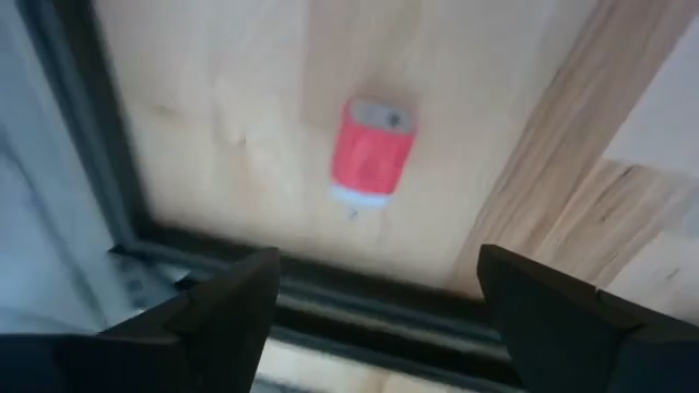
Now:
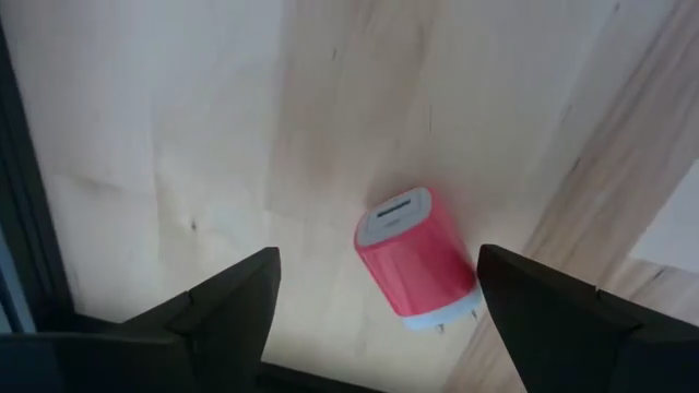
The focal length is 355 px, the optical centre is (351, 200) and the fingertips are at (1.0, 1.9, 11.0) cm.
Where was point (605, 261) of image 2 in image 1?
[582, 162]
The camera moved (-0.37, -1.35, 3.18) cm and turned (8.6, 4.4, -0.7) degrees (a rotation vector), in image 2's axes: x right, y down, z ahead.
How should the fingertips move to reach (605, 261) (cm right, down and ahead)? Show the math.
Match in image 1: (582, 162)
Lens distortion: small
Corrected for the turn = (582, 162) rotated by (-8.6, -4.4, 0.7) degrees = (544, 218)
Shift in x = 544 - 605 = -61 px
Pixels from centre = 544 - 351 = 193 px
Depth = (focal length * move right - pixels from centre * move ahead) / shift = (355 * (-0.37) - 193 * 3.18) / (-61) = (-131.35 - 613.74) / (-61) = -745.09 / (-61) = 12.2 cm
Right of the camera = (x - centre x) * depth / focal length = (605 - 351) * 12.2 / 355 = 8.7 cm
Down from the camera = (y - centre y) * depth / focal length = (261 - 200) * 12.2 / 355 = 2.1 cm
Offset = (right, down, depth) - fingertips = (8.7, 2.1, 12.2) - (1.0, 1.9, 11.0) = (7.7, 0.2, 1.2) cm
Would closing now pinch that exact spot? no
